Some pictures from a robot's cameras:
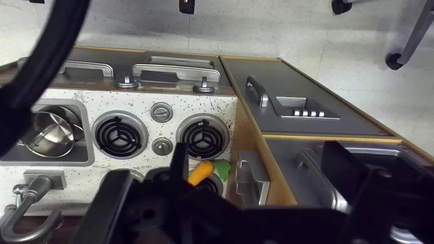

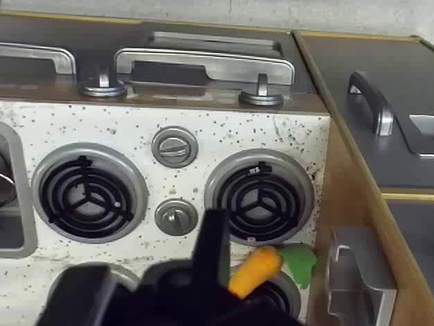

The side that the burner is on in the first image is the left.
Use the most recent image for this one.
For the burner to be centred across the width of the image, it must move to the right.
